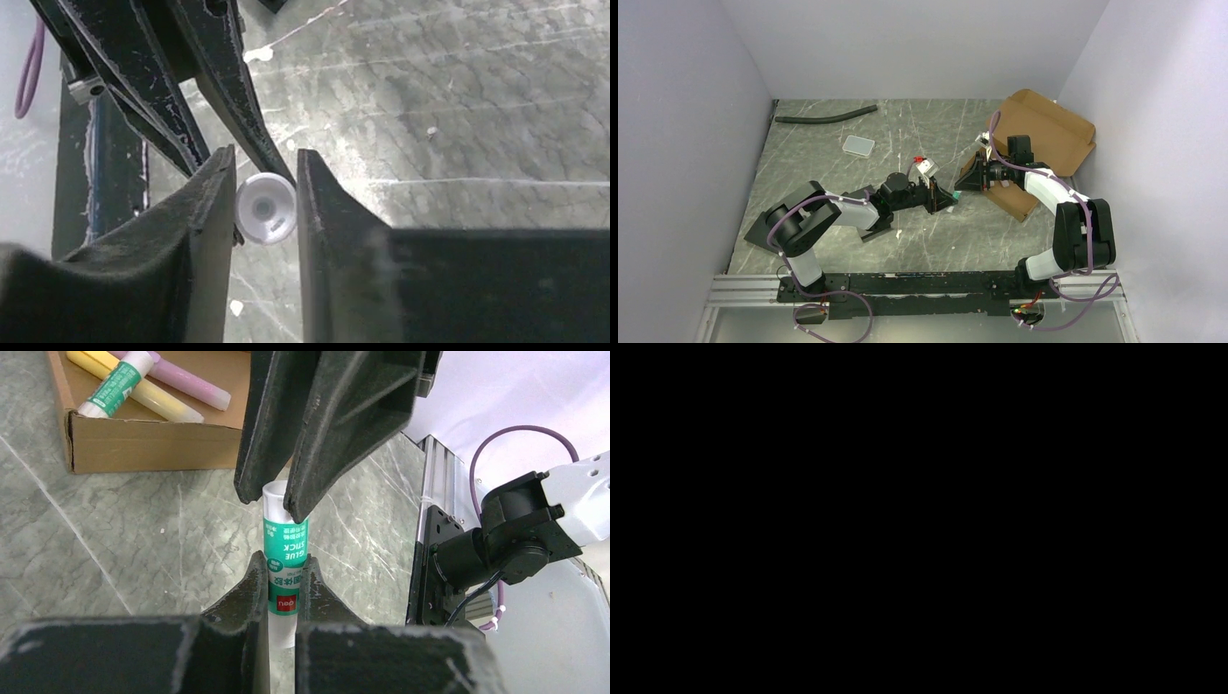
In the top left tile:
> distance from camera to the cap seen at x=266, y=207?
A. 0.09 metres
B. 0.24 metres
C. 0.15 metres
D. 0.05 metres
C.
